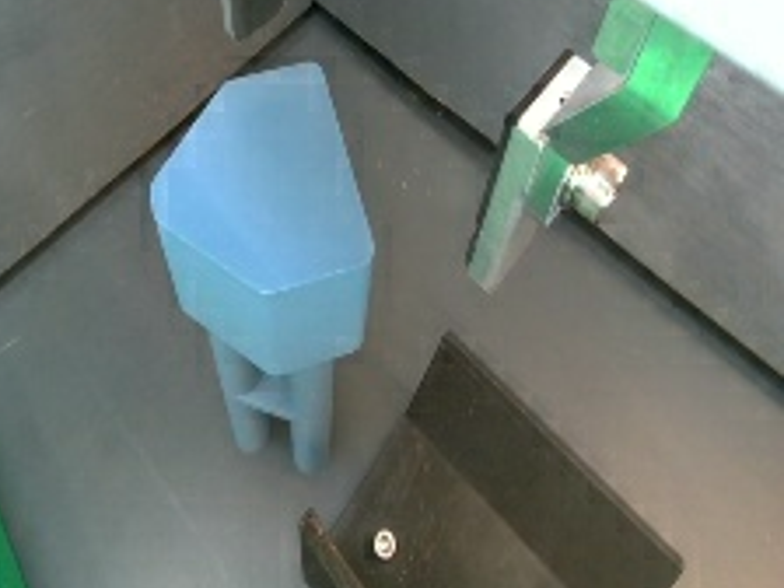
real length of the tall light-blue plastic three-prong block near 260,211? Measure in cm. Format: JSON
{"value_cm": 14.4}
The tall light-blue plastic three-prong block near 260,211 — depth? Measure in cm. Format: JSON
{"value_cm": 15.8}
